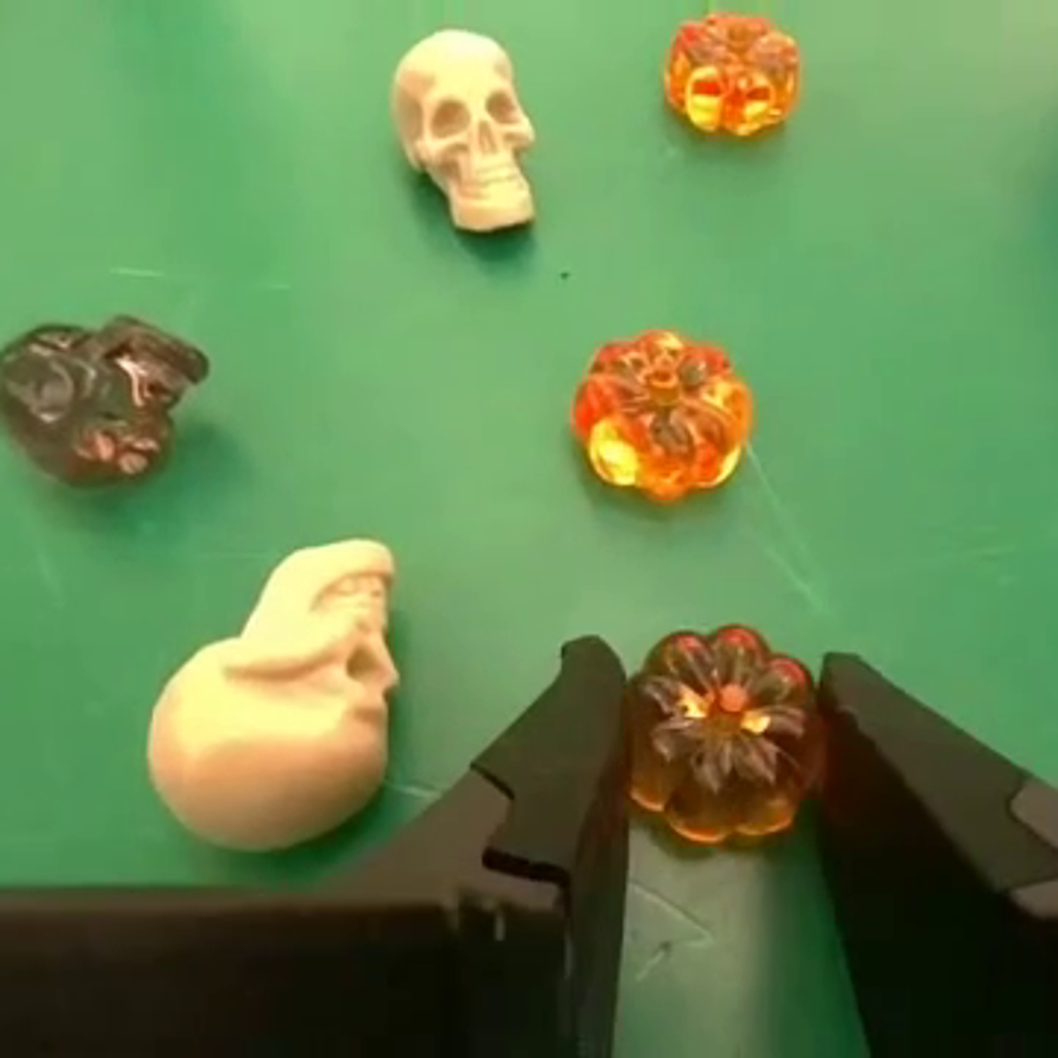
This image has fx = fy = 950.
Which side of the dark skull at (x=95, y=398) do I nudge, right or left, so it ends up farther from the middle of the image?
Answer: right
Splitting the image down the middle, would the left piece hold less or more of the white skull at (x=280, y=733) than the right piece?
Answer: more
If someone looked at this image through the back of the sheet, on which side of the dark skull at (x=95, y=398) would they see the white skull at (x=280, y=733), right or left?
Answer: left
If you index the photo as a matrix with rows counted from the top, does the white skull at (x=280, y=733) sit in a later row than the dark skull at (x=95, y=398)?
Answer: yes
